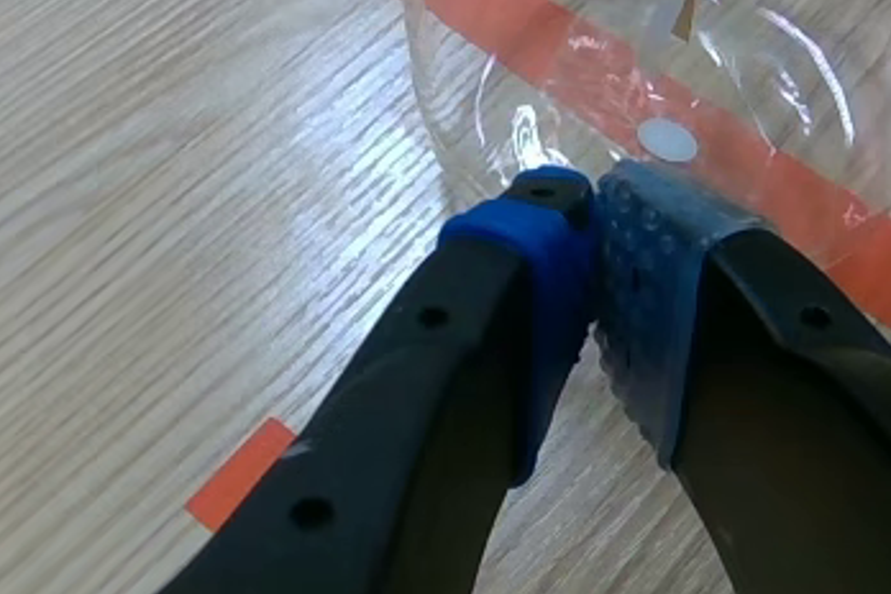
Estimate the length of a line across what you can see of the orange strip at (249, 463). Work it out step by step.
Physical size ≈ 2.0 cm
Edges: (199, 521), (283, 425)
Size in pixels = √((283 − 199)² + (521 − 425)²) = 128 px
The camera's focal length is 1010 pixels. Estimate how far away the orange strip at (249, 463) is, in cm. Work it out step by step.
Distance = focal length × physical size ÷ size in pixels = 1010 × 2.0 ÷ 128 = 15.8 cm
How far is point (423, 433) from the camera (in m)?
0.09
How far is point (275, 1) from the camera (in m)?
0.23
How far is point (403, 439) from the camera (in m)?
0.09
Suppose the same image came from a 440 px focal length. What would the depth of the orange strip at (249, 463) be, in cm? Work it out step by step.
Distance = focal length × physical size ÷ size in pixels = 440 × 2.0 ÷ 128 = 6.9 cm
